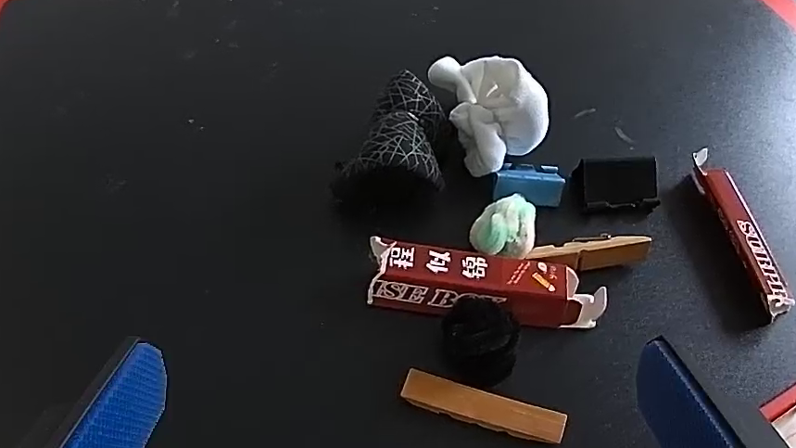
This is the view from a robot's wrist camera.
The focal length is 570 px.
In this wrist-camera shot, is the black fuzzy ball at (480, 339) to the right or the left of the black clip at (617, 182)?
=> Left
Is the wooden strip located up or down from the wooden clothespin, as seen in the picture?
=> Down
Looking through the camera, how would the wooden strip at (483, 404) have to move, left/right, up/down and forward/back, to end up at the black clip at (617, 182)?
=> 72 mm to the right, then 79 mm up, then 62 mm forward
From this view, does the crumpled green-white paper ball at (503, 226) appear wider than 51 mm?
=> No
Is the black fuzzy ball at (480, 339) too wide to be grasped by fingers that can open only to 60 mm?
=> No
To reach the crumpled green-white paper ball at (503, 226) in this image, which way should the black fuzzy ball at (480, 339) go vertically?
=> Up
Looking at the frame, which way is the wooden clothespin from the blue clip at (529, 182), up or down?
=> Down
